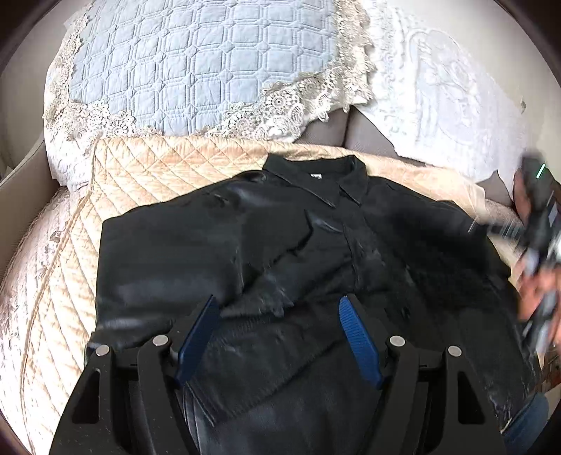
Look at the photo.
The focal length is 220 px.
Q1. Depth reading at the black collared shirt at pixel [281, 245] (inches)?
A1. 8.9 inches.

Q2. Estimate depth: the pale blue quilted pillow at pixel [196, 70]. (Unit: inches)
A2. 10.4 inches.

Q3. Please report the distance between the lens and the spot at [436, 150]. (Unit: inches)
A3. 16.5 inches.

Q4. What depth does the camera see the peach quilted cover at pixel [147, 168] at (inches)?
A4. 12.1 inches.

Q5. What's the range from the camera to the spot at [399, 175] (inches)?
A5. 16.9 inches.

